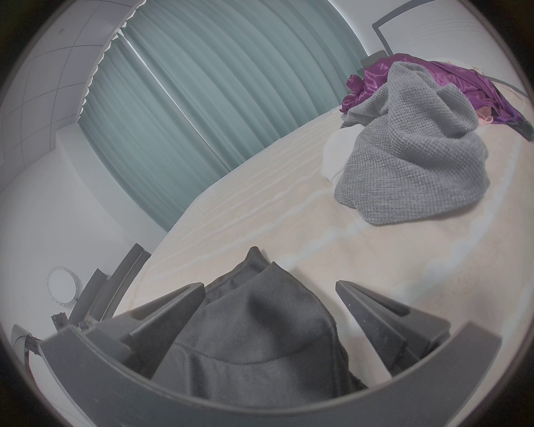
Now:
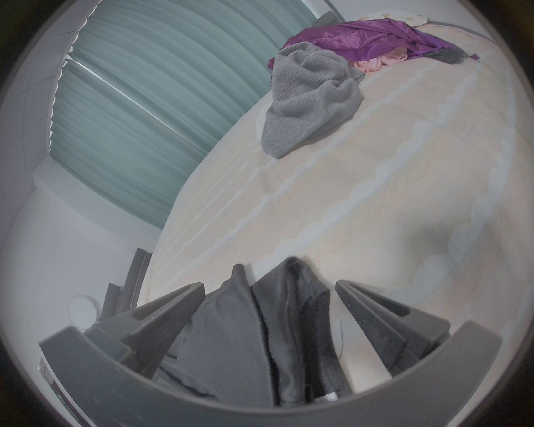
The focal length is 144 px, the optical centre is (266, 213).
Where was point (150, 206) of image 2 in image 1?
[160, 206]
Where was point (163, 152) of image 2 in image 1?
[188, 157]
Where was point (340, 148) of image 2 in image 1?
[487, 248]
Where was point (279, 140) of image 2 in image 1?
[389, 198]
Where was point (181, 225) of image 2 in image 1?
[183, 253]
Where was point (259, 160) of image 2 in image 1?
[328, 211]
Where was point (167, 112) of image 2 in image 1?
[201, 118]
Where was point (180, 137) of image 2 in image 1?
[208, 146]
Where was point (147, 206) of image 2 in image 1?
[158, 206]
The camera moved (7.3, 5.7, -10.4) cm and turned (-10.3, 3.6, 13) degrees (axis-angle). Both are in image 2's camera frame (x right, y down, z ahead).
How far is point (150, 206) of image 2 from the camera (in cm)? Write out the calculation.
In image 1: (160, 206)
Lens distortion: too large to triangulate
Depth ≈ 184.7 cm
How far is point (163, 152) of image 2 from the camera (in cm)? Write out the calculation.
In image 1: (188, 157)
Lens distortion: too large to triangulate
Depth ≈ 130.9 cm
